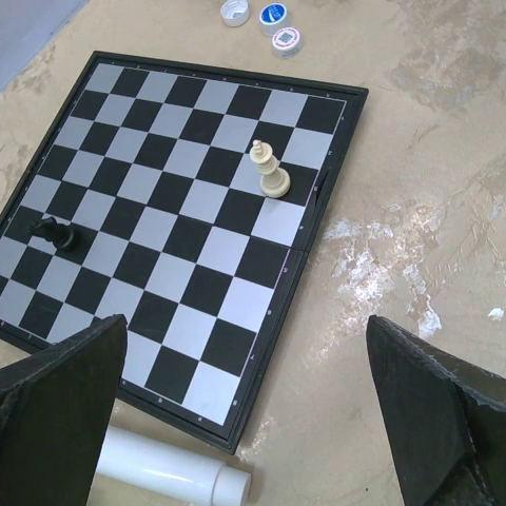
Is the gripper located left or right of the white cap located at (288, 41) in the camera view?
Left

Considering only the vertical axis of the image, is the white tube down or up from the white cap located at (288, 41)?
Down

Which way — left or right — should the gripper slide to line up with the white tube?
Left

